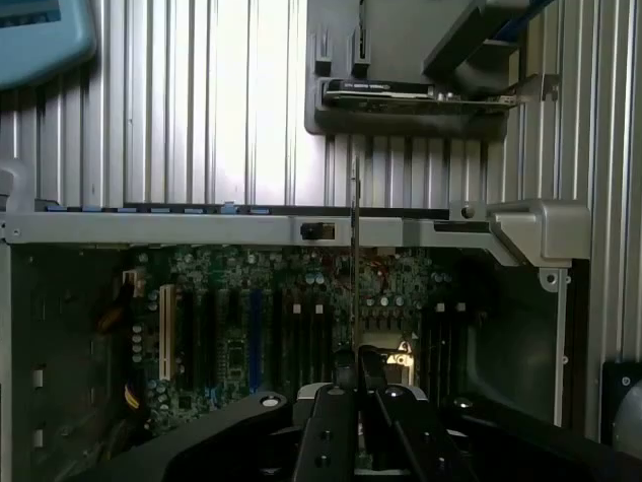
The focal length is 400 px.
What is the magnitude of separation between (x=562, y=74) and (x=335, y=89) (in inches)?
10.43

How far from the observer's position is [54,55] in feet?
1.11

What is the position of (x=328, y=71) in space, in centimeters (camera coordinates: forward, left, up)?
(38.4, -0.7, 16.3)

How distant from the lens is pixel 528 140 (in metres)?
0.41

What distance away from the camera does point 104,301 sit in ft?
1.10

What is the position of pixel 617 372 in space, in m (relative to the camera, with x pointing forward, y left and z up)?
(0.424, -0.320, -0.142)

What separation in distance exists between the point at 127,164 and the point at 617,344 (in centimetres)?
54.7

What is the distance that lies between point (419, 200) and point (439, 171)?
0.119 feet

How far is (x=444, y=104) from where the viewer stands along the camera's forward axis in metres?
0.33

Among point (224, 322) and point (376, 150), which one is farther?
point (376, 150)

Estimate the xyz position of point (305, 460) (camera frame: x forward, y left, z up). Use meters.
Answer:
(0.076, 0.003, -0.042)

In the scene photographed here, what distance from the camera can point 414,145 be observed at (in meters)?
0.41

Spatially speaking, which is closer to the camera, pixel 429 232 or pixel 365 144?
pixel 429 232

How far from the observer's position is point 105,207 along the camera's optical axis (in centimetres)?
38.2

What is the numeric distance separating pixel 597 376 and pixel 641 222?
0.17 meters

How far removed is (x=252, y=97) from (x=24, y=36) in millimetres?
194

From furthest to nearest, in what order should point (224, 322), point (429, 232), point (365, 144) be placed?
point (365, 144), point (224, 322), point (429, 232)

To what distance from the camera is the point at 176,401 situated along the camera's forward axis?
0.38 metres

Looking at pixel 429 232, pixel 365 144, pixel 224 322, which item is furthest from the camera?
pixel 365 144

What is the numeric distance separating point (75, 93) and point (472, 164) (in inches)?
15.59

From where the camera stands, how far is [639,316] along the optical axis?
43.2 centimetres

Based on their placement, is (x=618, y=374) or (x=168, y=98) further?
(x=618, y=374)

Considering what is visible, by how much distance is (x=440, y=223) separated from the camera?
254mm
